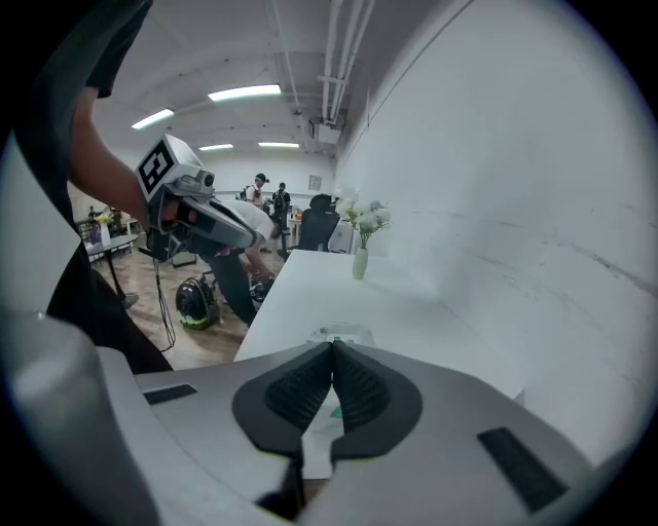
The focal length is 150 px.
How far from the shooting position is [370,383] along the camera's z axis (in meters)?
0.070

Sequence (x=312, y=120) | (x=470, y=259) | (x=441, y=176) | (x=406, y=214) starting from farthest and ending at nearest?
(x=312, y=120) → (x=406, y=214) → (x=441, y=176) → (x=470, y=259)

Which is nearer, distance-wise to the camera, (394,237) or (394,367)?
(394,367)

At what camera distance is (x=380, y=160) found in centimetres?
127.8

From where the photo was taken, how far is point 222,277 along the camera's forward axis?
1.041 m

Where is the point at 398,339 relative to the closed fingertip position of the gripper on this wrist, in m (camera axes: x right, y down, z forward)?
(0.181, 0.135, 0.243)

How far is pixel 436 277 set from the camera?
577mm

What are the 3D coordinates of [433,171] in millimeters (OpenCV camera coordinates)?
(499, -450, 596)

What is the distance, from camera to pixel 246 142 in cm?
423.4

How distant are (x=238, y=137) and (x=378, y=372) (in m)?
6.455

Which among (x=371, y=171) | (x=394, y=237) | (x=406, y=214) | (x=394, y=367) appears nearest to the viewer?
(x=394, y=367)

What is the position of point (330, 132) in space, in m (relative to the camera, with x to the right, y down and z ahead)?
(0.035, -3.538, 3.392)

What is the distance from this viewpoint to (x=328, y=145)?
467.3 centimetres

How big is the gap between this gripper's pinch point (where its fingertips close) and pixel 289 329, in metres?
0.278

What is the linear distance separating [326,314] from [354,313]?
0.082m

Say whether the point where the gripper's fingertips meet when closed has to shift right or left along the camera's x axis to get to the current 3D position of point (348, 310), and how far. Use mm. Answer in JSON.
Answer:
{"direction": "right", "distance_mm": 63}

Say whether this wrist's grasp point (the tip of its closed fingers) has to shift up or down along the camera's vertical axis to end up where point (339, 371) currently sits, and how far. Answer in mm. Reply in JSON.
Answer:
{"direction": "down", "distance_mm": 21}

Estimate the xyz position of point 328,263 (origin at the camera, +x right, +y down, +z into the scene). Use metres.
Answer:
(-0.004, -0.006, 0.826)

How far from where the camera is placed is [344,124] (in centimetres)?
337.2

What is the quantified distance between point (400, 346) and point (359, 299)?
0.702 ft

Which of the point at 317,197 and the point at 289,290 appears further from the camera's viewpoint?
the point at 317,197

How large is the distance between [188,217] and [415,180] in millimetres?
989

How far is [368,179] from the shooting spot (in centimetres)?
163.7

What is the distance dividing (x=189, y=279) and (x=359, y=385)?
1797 mm

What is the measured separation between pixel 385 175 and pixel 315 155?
195.56 inches

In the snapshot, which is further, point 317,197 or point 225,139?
point 225,139

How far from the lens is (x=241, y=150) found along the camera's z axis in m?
4.456
